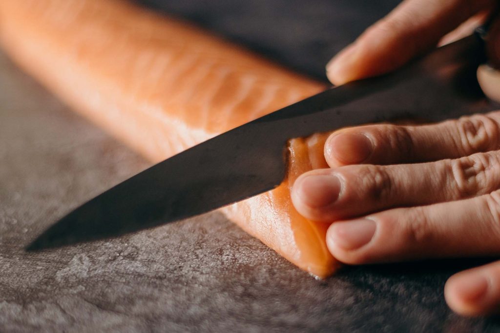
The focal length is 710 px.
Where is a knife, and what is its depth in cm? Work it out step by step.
Pixel: (268, 148)
Edge pixels: (30, 246), (481, 61)
Size in pixels = sqrt((481 - 30)^2 + (246 - 61)^2) = 487 px
Real size ≈ 17.0 cm
Distance = focal length * real size / size in pixels = 710 * 17.0 / 487 = 24.8 cm
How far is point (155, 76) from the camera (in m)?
0.318
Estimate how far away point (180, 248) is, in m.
0.243
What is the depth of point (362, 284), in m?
0.228
